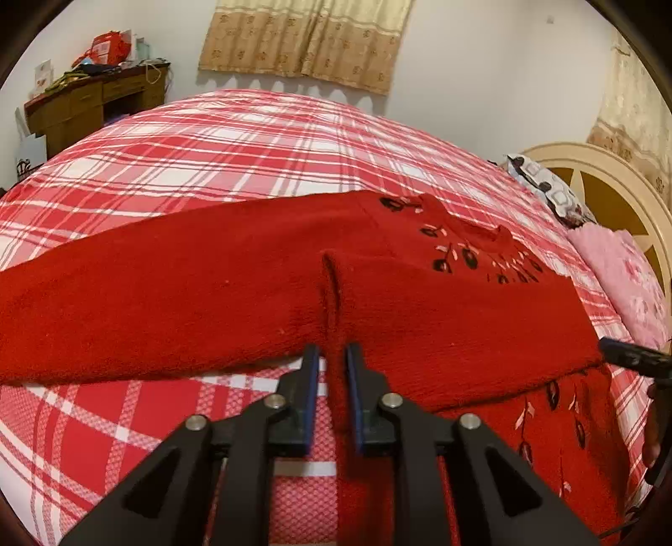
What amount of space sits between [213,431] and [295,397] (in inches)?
1.25

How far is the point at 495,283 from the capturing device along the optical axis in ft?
0.701

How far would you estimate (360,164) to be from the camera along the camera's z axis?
356 millimetres

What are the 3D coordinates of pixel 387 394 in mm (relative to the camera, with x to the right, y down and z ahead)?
(20, 37, 82)

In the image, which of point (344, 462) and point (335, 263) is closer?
point (344, 462)

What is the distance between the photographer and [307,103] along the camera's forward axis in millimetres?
756

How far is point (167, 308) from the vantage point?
0.122m

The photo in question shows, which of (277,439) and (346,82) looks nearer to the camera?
(277,439)

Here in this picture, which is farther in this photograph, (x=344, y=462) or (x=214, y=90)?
(x=214, y=90)

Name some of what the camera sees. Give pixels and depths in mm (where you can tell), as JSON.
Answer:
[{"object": "wooden desk", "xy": [93, 105]}, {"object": "sweater", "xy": [336, 303], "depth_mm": 147}, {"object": "curtain", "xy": [307, 42]}, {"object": "pink pillow", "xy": [622, 277]}, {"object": "cream headboard", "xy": [597, 168]}, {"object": "patterned pillow", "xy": [546, 189]}]

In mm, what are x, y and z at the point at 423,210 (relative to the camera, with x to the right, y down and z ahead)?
(114, -91, 282)

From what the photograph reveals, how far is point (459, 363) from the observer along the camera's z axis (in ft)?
0.448

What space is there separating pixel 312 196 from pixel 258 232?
0.086 meters

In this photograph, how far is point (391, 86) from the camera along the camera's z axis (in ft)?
5.009

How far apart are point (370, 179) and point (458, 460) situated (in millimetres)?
330

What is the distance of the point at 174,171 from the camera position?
233 mm

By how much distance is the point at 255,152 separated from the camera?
310 millimetres

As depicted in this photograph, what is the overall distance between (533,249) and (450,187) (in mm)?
199
